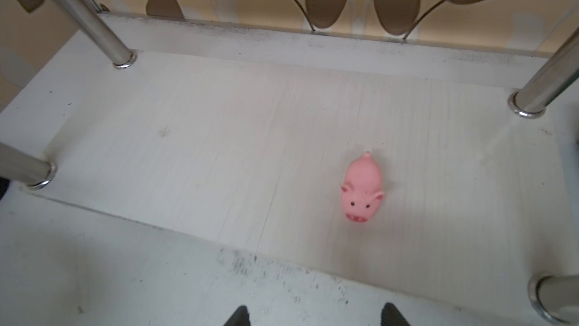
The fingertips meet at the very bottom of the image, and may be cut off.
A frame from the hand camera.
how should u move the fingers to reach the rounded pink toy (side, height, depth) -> You'd move 1.5 in to the right, 0.7 in up and 3.5 in forward.
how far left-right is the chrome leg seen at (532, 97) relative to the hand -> Best guess: 7.6 in to the right.
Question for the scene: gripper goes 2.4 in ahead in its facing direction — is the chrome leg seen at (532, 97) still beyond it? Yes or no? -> yes
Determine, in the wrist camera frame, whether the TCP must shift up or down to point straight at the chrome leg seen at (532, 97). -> Up, toward the chrome leg seen at (532, 97).
